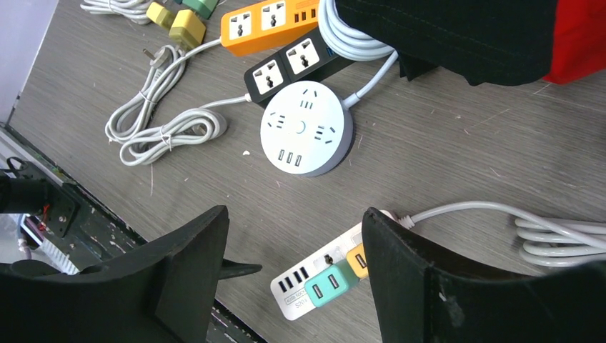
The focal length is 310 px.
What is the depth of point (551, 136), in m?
0.28
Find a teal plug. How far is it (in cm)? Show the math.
Location: (326, 286)
Edges: (310, 296), (352, 270)
Size in pixels = √((352 - 310)² + (296 - 270)²) = 49 px
True size ≈ 4.5 cm
Distance from the camera = focal length × true size / size in pixels = 310 × 4.5 / 49 = 28.5 cm
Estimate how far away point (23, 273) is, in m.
0.29
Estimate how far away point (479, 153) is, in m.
0.31
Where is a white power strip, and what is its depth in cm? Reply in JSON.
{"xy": [286, 286], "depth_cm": 33.8}
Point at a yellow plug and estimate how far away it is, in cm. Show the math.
Location: (188, 28)
Edges: (176, 40), (198, 19)
Size in pixels = √((198 - 176)² + (40 - 19)²) = 30 px
True size ≈ 4.5 cm
Distance from the camera = focal length × true size / size in pixels = 310 × 4.5 / 30 = 46.5 cm
